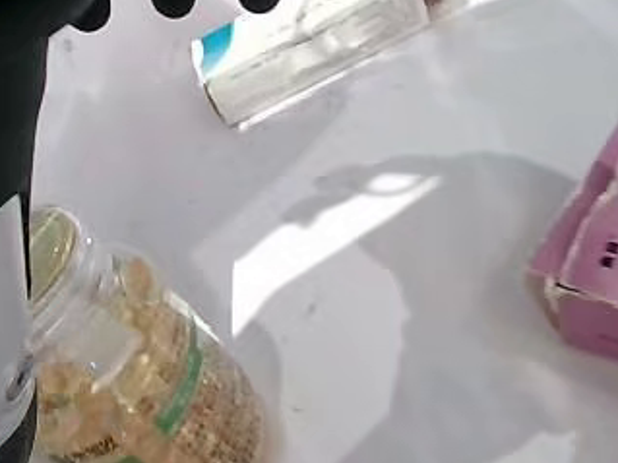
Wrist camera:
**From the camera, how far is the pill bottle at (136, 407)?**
~5.8 inches

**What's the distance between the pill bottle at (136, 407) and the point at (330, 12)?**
~8.7 inches

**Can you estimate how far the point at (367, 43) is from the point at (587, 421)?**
~7.9 inches

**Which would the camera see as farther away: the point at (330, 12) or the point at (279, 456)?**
The point at (330, 12)

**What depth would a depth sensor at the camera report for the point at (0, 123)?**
~2.2 inches

